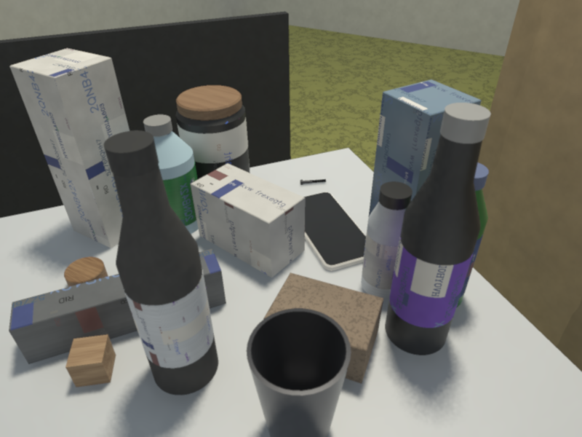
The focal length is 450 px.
I need to know which of the spot at (x=332, y=191) and the bottle at (x=384, y=238) is farther from the camera. Format: JSON Answer: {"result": "spot at (x=332, y=191)"}
distance from camera to the spot at (x=87, y=325) in centimetres? Roughly is fine. Format: JSON Answer: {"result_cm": 42}
From the camera, how far is the box at (x=250, y=218) in centimetres? Roughly is fine. Format: JSON Answer: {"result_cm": 48}
What depth would a depth sensor at the camera report for the cylinder at (x=84, y=271) in centimetres? Roughly is fine. Format: JSON Answer: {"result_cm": 49}
Let me know the depth of the spot at (x=334, y=313). Measure in centimetres. Roughly is fine. Format: JSON Answer: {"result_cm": 40}
